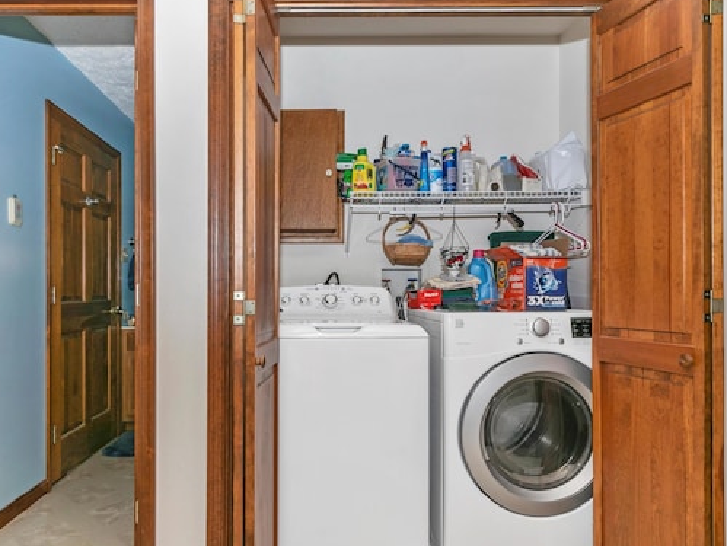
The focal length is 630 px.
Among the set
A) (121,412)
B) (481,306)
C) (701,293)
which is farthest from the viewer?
(121,412)

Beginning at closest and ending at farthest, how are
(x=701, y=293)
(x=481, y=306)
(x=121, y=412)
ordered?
(x=701, y=293) < (x=481, y=306) < (x=121, y=412)

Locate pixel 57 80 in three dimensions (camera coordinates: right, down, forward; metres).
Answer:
(-1.72, -1.08, 3.47)

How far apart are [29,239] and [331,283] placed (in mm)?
1539

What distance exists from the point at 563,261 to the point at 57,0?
6.75ft

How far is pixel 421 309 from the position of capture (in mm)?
2790

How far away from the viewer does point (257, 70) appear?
174cm

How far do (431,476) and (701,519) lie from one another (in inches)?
38.0

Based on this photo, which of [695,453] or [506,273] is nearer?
[695,453]

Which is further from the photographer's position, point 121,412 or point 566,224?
point 121,412

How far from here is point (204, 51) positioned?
6.85 feet

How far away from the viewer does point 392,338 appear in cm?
226

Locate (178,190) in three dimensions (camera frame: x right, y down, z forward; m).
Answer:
(-0.62, -0.28, 2.08)

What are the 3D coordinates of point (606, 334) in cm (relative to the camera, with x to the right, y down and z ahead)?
(81, 21, 217)

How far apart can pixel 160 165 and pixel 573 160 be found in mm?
1863

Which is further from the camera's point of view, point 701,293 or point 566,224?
point 566,224

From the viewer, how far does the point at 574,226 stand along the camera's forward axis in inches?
123

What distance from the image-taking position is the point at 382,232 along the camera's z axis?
327 cm

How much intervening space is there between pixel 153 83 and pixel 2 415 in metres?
1.73

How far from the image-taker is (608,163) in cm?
218

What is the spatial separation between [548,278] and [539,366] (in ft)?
1.27

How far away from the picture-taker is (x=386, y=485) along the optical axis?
7.35ft

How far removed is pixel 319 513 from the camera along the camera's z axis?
2.22 meters
